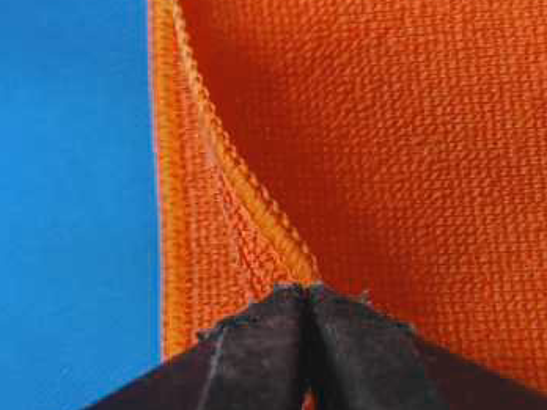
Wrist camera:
What's the distance to pixel (40, 25) from the camera position? Measure in millimetres.
=> Approx. 228 millimeters.
camera to pixel (98, 236) distance pls
Measure in millimetres.
=> Approx. 217 millimeters.
Is pixel (324, 225) at less than 400 millimeters from the camera? Answer yes or no.
=> Yes.
